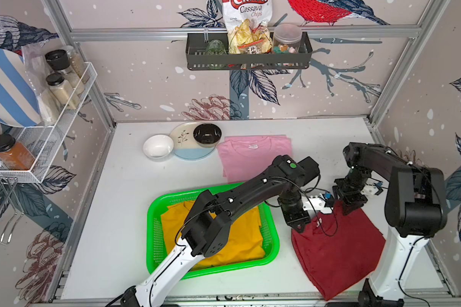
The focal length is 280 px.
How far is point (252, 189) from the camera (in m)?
0.61
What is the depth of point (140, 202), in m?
0.98
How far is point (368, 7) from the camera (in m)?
0.92
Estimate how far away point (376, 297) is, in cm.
64.5
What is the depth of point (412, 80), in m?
1.03
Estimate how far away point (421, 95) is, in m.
0.97
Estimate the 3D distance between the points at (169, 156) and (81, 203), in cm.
36.8
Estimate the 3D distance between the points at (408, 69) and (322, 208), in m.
0.68
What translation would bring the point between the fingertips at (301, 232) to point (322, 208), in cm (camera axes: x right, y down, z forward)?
4.4, -8.8, -6.1
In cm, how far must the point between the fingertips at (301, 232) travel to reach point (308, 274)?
11.8
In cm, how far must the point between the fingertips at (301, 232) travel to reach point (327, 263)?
12.0
